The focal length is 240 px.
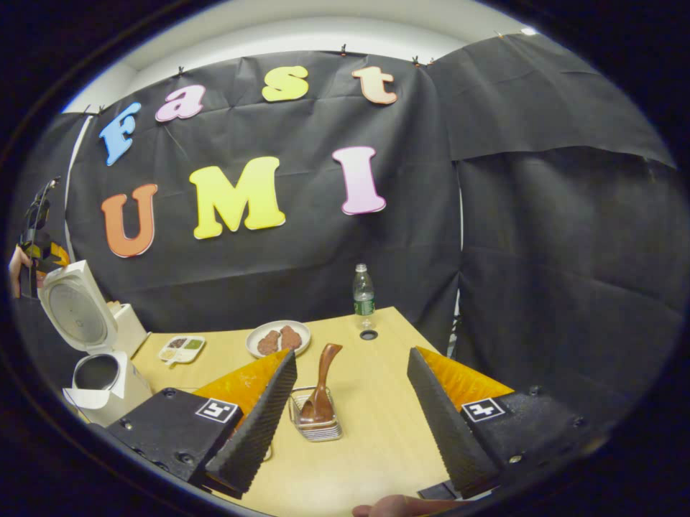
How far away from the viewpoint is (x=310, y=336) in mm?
650

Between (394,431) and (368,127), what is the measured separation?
1096mm

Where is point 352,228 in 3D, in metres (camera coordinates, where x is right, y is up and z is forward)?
(0.028, 0.126, 0.851)

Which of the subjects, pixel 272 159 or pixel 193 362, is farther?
pixel 272 159

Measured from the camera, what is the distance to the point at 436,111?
81.2cm

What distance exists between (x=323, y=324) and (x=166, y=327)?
67.2 centimetres

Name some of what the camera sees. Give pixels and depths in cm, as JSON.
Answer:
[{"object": "light-coloured wooden table", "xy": [384, 430], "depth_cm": 29.4}]

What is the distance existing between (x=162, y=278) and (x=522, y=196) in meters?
1.35

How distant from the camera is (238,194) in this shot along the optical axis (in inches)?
29.74

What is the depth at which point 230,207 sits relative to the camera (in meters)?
0.75

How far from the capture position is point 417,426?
0.954 feet

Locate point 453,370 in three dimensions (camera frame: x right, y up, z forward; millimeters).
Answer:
(60, -69, 103)

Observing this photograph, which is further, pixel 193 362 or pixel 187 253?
pixel 187 253

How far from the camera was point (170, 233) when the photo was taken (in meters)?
0.69

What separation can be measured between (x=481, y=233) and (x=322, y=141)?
29.82 inches

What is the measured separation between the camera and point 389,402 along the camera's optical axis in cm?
36.7

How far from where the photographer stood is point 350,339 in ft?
2.03

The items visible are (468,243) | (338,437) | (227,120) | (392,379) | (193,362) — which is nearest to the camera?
(338,437)
